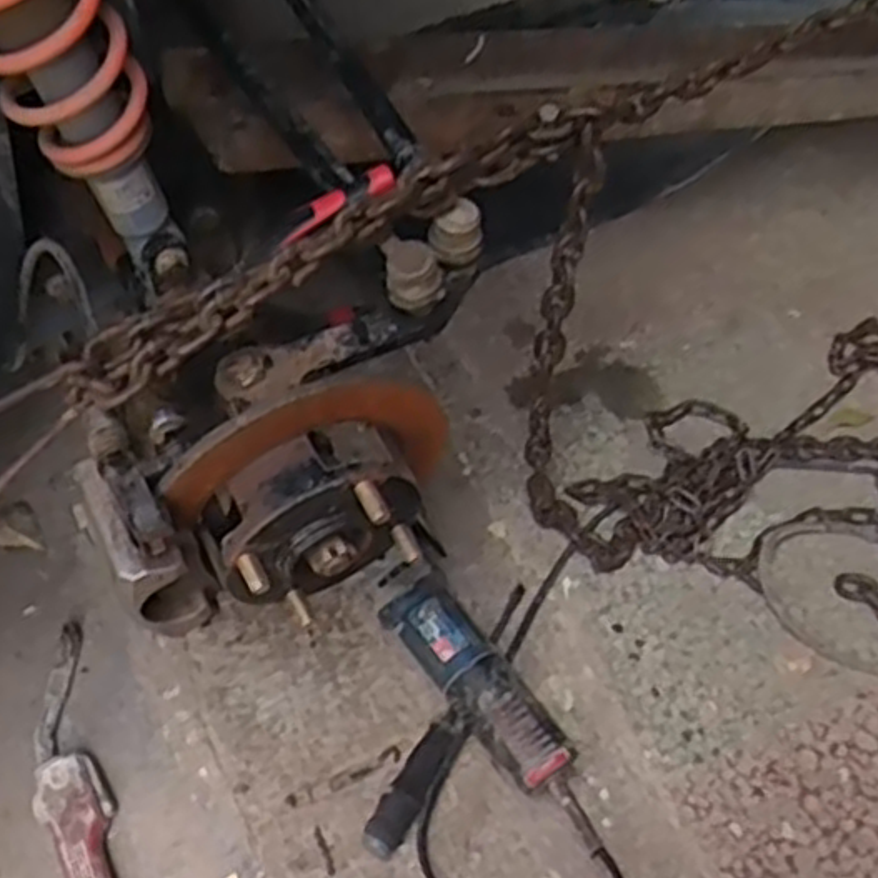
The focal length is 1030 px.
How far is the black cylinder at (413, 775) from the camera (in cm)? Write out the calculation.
Edge pixels: (456, 712), (373, 852)
True size ~ 12.8 cm
Apparent size = sqrt((456 - 373)**2 + (852 - 712)**2) = 163 px
Depth = focal length * true size / apparent size = 1030 * 12.8 / 163 = 80.9 cm
